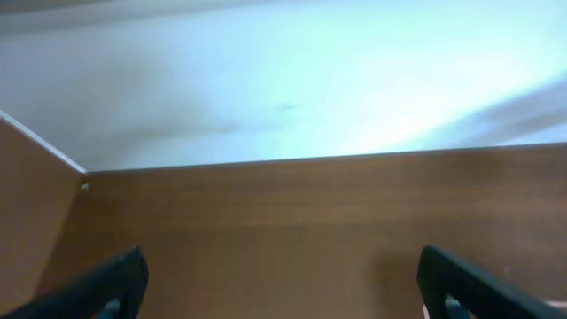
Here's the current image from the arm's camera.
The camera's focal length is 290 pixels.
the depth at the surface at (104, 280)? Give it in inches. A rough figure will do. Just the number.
3
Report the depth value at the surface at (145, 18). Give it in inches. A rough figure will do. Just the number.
14
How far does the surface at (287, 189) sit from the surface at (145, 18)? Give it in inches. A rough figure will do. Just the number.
16
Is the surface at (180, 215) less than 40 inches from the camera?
Yes
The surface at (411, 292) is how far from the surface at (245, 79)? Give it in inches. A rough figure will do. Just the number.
18
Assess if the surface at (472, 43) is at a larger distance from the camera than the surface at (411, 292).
No
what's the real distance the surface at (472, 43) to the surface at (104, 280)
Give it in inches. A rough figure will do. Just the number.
19
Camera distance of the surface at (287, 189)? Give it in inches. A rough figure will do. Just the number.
24
